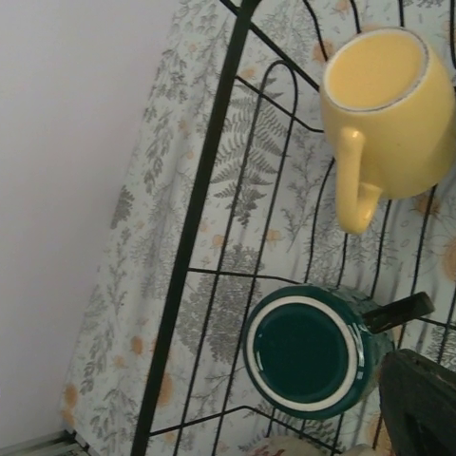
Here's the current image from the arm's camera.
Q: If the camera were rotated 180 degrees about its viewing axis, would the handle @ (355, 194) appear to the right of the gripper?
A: No.
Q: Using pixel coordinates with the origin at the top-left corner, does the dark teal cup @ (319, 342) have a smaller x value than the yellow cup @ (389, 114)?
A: Yes.
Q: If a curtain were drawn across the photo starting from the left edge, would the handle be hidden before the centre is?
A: No.
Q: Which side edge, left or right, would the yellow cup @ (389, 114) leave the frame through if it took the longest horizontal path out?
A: Left.
